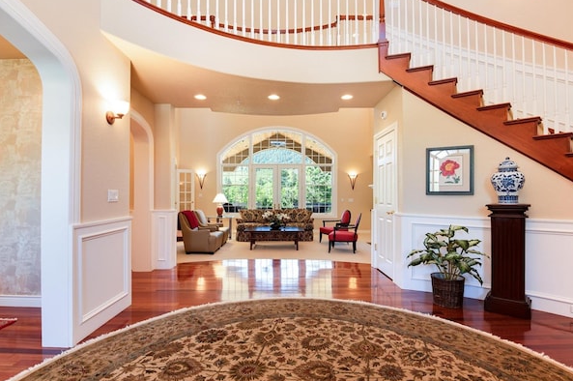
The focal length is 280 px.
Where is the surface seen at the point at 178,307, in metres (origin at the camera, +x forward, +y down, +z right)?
(2.98, 1.26, -1.16)

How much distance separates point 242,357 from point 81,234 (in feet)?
5.39

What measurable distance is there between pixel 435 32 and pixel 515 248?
2604mm

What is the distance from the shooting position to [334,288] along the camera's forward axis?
3.69 meters

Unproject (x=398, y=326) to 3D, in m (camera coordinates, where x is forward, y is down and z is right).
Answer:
(2.60, 1.24, 1.01)

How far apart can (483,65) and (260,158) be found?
24.1 feet

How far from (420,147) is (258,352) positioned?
3044mm

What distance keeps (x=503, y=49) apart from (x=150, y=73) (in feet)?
13.6

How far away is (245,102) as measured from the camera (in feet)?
15.1

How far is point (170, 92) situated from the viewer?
413 centimetres

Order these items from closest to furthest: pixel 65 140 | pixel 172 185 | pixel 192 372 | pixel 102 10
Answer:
1. pixel 192 372
2. pixel 65 140
3. pixel 102 10
4. pixel 172 185

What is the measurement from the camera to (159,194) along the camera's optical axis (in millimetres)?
4656

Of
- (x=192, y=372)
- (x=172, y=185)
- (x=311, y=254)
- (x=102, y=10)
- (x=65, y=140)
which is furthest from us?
(x=311, y=254)

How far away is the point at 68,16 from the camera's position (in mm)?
2235

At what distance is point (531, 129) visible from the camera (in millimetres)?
3097

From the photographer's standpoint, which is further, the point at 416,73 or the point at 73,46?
the point at 416,73

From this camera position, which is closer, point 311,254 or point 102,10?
point 102,10

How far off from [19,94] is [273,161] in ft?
24.9

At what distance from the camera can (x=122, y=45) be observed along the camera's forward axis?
285 cm

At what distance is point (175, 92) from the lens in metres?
4.12

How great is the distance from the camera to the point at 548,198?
3.01m

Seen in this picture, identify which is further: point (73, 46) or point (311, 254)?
point (311, 254)

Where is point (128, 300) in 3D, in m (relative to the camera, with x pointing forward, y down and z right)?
(3.01, 1.19, -1.73)
